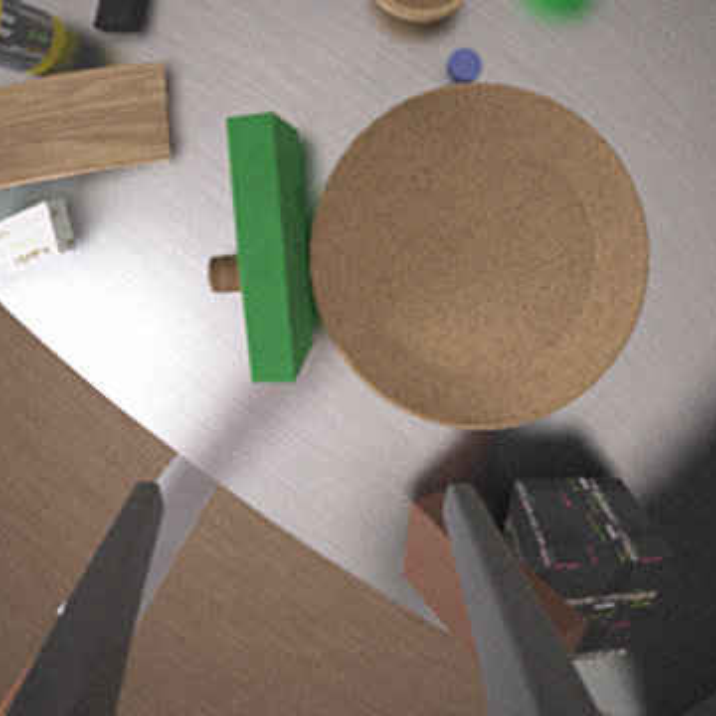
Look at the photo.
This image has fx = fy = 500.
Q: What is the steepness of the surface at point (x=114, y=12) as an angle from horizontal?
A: approx. 0 degrees
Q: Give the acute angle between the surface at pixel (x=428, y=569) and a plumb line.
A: approx. 29 degrees
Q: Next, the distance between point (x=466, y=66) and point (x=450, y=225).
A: approx. 108 millimetres
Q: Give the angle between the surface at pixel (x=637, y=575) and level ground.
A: approx. 0 degrees
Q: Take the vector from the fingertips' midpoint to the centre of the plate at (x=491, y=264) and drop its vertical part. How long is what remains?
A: approx. 89 millimetres
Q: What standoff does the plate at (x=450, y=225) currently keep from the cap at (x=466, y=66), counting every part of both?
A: approx. 10 millimetres
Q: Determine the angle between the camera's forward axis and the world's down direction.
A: approx. 19 degrees
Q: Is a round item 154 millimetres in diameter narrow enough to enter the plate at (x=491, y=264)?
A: yes
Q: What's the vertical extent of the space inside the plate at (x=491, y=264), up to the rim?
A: approx. 22 millimetres
